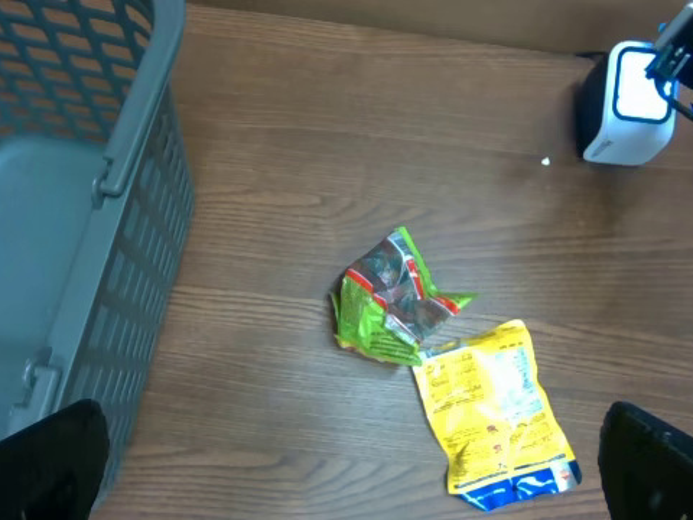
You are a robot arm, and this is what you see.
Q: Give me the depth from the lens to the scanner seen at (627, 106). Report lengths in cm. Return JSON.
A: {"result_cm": 54.5}
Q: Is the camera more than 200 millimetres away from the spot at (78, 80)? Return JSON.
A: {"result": true}
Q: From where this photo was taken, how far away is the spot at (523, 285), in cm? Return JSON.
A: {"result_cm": 54.3}
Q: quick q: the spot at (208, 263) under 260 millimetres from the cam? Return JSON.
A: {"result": false}
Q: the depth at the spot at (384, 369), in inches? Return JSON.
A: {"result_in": 19.8}
